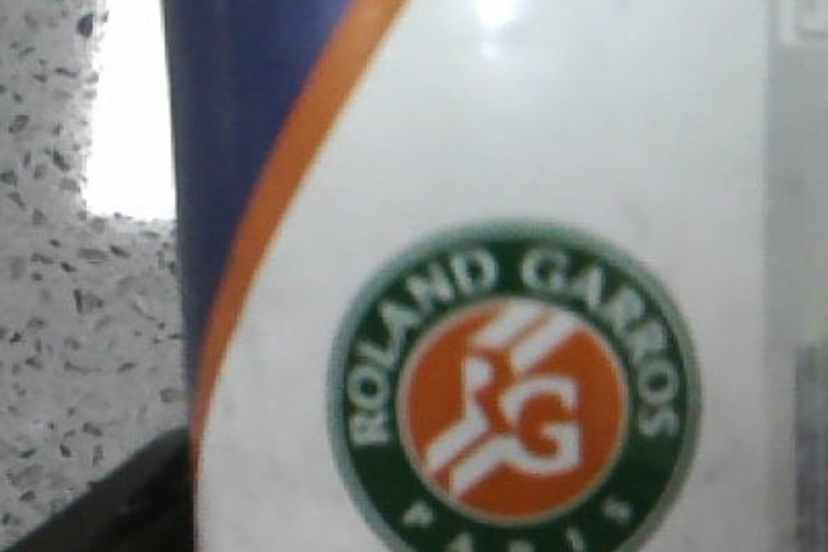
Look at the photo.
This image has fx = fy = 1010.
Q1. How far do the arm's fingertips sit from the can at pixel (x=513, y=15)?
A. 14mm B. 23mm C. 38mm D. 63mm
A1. D

